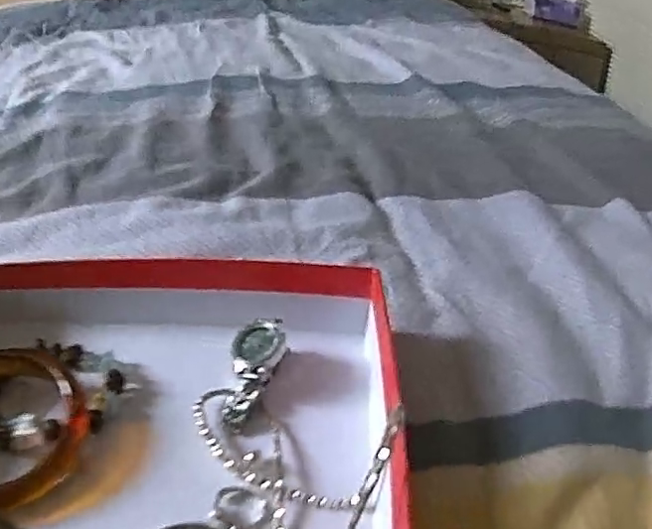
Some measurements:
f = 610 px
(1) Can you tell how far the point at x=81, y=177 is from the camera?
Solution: About 406 mm.
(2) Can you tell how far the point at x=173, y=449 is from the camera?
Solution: About 226 mm.
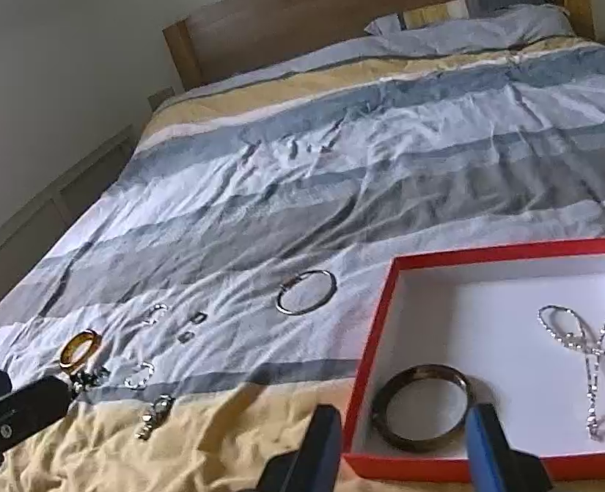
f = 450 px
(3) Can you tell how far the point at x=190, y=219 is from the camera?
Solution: About 833 mm.
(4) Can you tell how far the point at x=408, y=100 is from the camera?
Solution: About 1047 mm.
